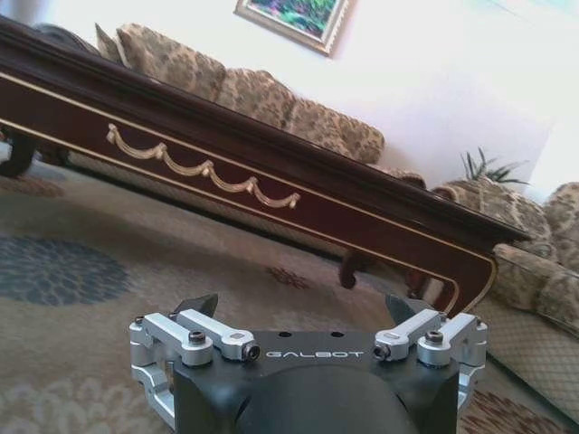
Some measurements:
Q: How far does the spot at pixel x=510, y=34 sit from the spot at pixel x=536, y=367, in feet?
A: ~9.4 feet
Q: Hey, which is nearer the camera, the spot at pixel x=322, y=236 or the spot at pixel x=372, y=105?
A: The spot at pixel x=322, y=236
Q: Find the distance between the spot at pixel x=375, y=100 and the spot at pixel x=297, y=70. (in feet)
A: ~2.2 feet
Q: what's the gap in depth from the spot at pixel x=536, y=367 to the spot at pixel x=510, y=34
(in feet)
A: ~5.7 feet
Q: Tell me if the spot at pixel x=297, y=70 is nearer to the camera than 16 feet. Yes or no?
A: Yes
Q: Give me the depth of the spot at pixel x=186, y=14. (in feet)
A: ~8.4 feet
